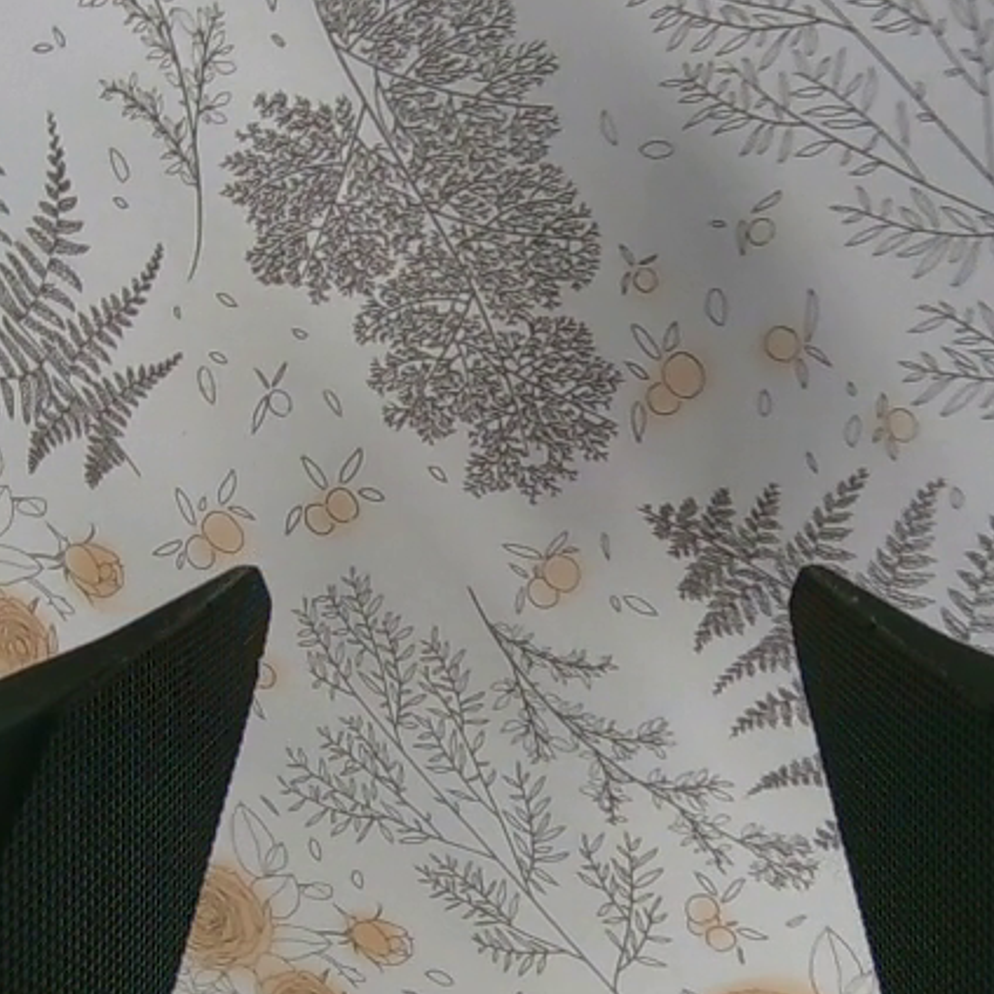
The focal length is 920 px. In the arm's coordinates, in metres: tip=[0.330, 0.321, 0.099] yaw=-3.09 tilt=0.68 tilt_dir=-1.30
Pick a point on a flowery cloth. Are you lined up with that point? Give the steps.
Flowery cloth: at (530, 275)
Where the gripper would land if it went straight down: (592, 474)
Offset right in the image ≈ -0.016 m
Offset up in the image ≈ 0.049 m
Image right, in the arm's axes = (cos(yaw), sin(yaw)) = (cos(-3.09), sin(-3.09)) = (-0.999, -0.052)
Image up, in the arm's axes = (-sin(yaw), cos(yaw)) = (0.052, -0.999)
Move = offset right × image right + offset up × image up = -0.016 × (-0.999, -0.052) + 0.049 × (0.052, -0.999) = (0.019, -0.048) m
Target = tip + move = (0.330, 0.321) + (0.019, -0.048) = (0.349, 0.273) m
Distance to move = √(0.019² + (-0.048)²) = 0.052 m
Lined up (within 0.02 m)? 0.052 ≥ 0.02, so no
